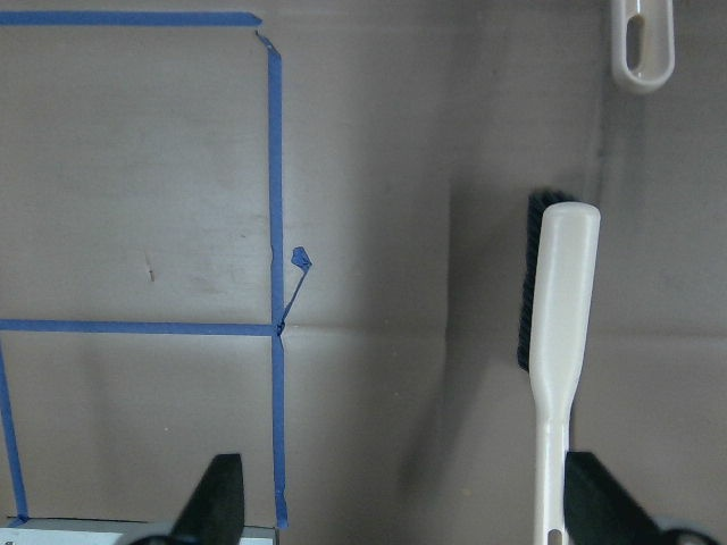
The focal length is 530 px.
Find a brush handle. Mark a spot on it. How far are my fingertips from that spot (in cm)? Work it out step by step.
Where the fingertips would meet: pixel (407, 463), depth: about 16.0 cm
Brush handle: pixel (569, 232), depth: about 35.6 cm
Ahead = object depth - fingertip depth = 35.6 - 16.0 = 19.6 cm
Right of the fingertips: about 12.5 cm
Down from the fingertips: about -8.6 cm
Total distance = sqrt(ahead^2 + right^2 + down^2) = sqrt(19.6^2 + 12.5^2 + (-8.6)^2) = 24.8 cm
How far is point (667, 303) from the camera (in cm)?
42.4
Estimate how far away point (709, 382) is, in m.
0.44
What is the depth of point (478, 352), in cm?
43.7
